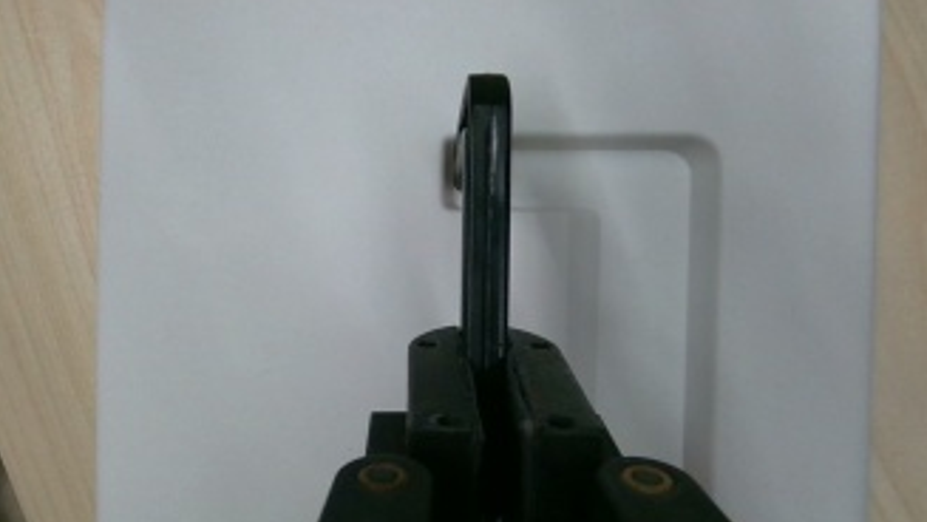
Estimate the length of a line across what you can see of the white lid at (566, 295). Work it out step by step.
Real span ≈ 20.6 cm
Edge pixels: (100, 295), (868, 295)
Span in the image = 868 − 100 = 768 px
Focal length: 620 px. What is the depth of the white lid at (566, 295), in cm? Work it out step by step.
Distance from the camera = focal length × real span ÷ span in the image = 620 × 20.6 ÷ 768 = 16.6 cm
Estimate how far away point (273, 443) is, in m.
0.172
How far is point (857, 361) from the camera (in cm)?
15.7
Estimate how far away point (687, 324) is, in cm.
16.2
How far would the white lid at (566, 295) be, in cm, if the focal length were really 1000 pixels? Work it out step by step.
Distance from the camera = focal length × real span ÷ span in the image = 1000 × 20.6 ÷ 768 = 26.8 cm
